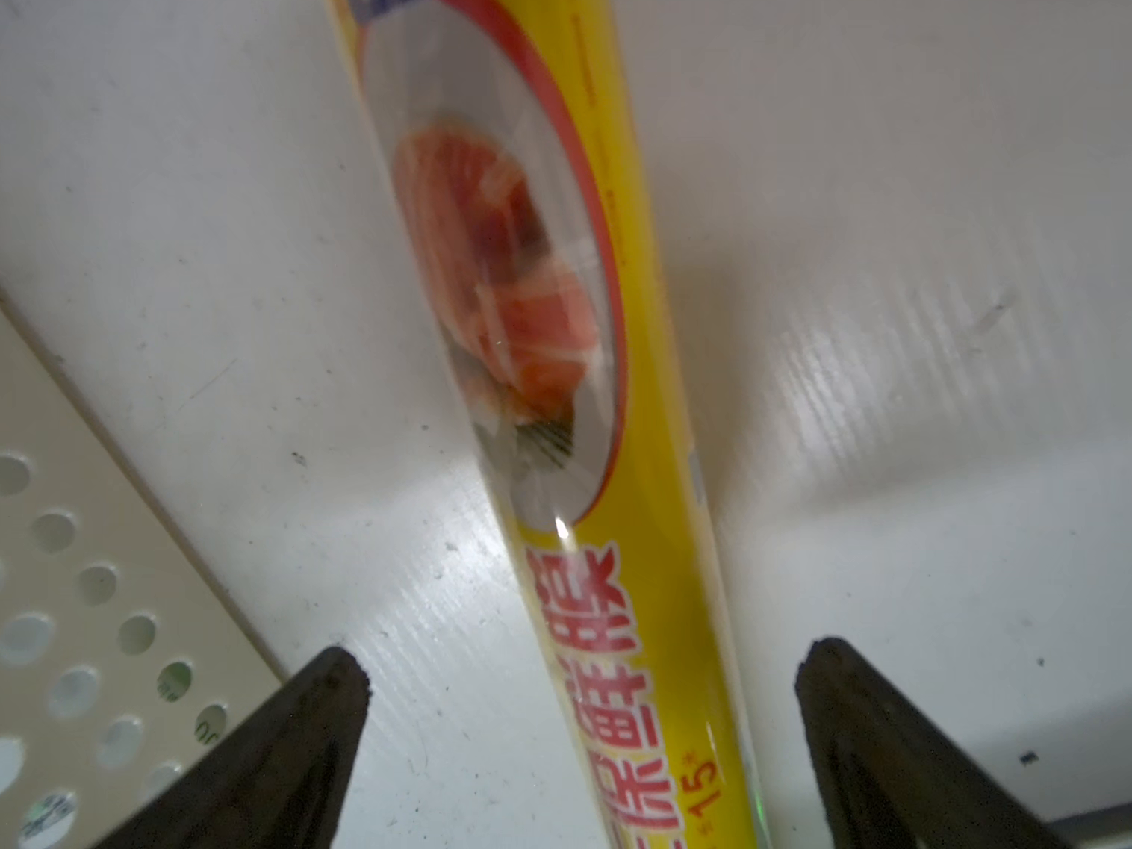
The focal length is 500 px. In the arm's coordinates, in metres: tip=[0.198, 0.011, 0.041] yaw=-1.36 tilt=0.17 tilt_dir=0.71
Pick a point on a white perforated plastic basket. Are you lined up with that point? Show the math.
White perforated plastic basket: at (51, 664)
Where the gripper would land: (570, 679)
Gap right in the picture ≈ -0.109 m
Gap up in the picture ≈ -0.005 m (measured in the arm's xy plane; from this camera angle, the point appears above the landing spot)
Picture right, in the arm's axes = (cos(yaw), sin(yaw)) = (cos(-1.36), sin(-1.36)) = (0.209, -0.978)
Picture up, in the arm's axes = (-sin(yaw), cos(yaw)) = (0.978, 0.209)
Move = gap right * picture right + gap up * picture up = -0.109 * (0.209, -0.978) + (-0.005) * (0.978, 0.209) = (-0.028, 0.106) m
Target = tip + move = (0.198, 0.011) + (-0.028, 0.106) = (0.170, 0.117) m
Distance to move = sqrt((-0.028)^2 + 0.106^2) = 0.110 m
Lined up (within 0.02 m)? 0.110 >= 0.02, so no
